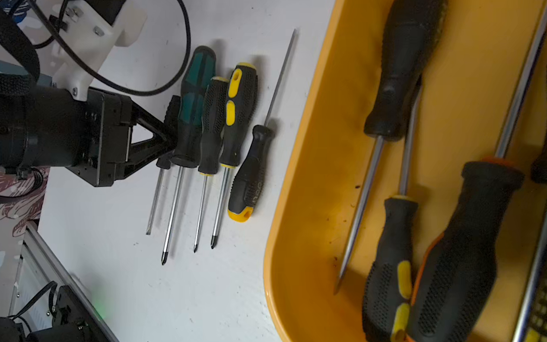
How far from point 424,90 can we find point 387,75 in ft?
0.090

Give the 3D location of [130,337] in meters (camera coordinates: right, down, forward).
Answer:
(-0.171, 0.185, 0.316)

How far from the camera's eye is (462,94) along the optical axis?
0.600 feet

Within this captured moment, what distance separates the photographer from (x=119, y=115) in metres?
0.205

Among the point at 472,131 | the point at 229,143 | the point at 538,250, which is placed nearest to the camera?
the point at 538,250

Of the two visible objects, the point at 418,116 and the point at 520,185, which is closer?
the point at 520,185

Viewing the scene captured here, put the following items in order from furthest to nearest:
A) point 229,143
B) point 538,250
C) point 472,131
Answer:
1. point 229,143
2. point 472,131
3. point 538,250

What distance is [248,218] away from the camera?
0.238 metres

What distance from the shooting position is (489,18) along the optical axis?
0.597 feet

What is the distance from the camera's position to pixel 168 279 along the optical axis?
0.964 feet

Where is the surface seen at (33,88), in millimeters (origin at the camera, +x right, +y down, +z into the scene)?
(-152, -49, 174)

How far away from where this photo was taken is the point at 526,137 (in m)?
0.166

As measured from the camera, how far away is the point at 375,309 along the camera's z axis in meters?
0.162

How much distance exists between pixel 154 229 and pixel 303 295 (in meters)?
0.205

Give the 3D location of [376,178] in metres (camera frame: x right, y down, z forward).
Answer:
(0.066, 0.006, 0.200)

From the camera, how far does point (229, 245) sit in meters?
0.257

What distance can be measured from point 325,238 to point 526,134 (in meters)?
0.118

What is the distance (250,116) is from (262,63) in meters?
0.047

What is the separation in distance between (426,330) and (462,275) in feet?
0.100

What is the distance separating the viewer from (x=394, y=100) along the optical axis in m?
0.182

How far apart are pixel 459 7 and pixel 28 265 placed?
69.1 centimetres

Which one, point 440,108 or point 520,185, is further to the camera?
point 440,108

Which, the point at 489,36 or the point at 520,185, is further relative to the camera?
the point at 489,36
